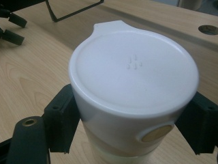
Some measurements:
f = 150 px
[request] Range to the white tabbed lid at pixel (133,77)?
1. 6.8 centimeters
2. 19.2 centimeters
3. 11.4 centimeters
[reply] 1. 6.8 centimeters
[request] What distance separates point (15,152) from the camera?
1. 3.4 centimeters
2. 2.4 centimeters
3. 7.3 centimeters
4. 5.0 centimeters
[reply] 4. 5.0 centimeters
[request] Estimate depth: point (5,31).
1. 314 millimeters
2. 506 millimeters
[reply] 1. 314 millimeters
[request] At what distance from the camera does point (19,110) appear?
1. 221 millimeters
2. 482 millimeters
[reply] 1. 221 millimeters
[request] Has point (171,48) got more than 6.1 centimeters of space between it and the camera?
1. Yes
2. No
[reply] 1. Yes
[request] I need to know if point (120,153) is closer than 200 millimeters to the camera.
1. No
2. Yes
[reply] 2. Yes
